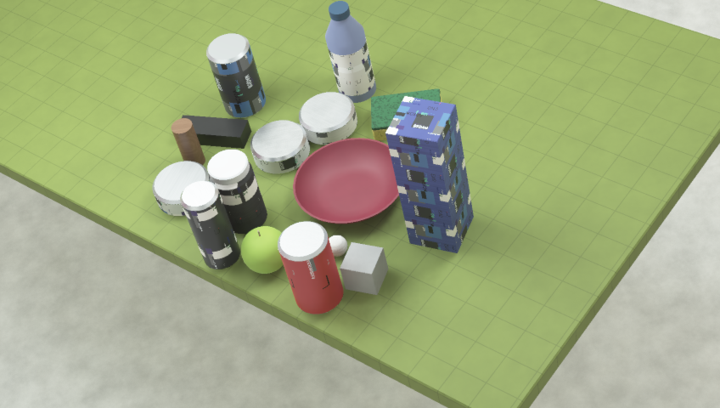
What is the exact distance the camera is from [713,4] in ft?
10.32

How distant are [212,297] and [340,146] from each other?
3.150ft

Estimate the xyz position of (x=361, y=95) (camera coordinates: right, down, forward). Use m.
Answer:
(0.002, -0.165, 2.018)

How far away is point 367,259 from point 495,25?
1.738ft

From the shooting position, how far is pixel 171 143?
6.689 ft

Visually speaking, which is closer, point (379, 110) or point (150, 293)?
point (379, 110)

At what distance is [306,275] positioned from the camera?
1.70 meters

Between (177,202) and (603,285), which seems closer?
(603,285)

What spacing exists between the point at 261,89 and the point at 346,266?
0.41 metres

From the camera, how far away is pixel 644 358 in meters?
2.53

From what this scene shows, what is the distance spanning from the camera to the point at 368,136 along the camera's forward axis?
1976 mm

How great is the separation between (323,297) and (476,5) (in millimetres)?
635

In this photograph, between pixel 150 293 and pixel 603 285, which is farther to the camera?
pixel 150 293

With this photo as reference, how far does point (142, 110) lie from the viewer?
2101 millimetres

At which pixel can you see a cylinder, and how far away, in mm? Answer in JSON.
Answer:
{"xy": [188, 141], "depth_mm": 1949}

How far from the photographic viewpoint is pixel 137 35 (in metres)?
2.23

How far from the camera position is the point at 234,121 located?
6.596 ft

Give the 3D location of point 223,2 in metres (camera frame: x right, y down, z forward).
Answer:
(-0.231, -0.342, 2.248)

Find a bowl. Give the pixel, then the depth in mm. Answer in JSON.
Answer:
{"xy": [346, 181], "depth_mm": 1917}
